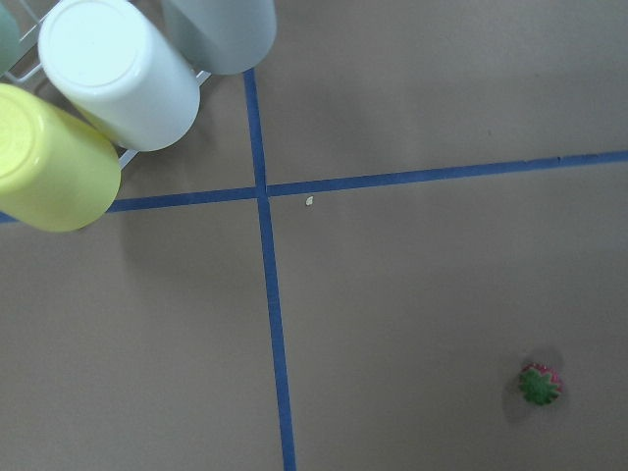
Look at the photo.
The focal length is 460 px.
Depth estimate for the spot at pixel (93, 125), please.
About 277 mm.

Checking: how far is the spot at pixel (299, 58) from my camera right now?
398 mm from the camera.

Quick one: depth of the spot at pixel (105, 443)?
Somewhere near 354 mm.

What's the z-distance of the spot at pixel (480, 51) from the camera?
Roughly 411 mm.

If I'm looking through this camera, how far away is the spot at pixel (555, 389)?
Maybe 359 mm.

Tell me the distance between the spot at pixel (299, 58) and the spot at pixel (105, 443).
About 353 mm, straight-line.

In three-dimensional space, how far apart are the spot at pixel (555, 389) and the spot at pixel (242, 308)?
Estimated: 257 mm.

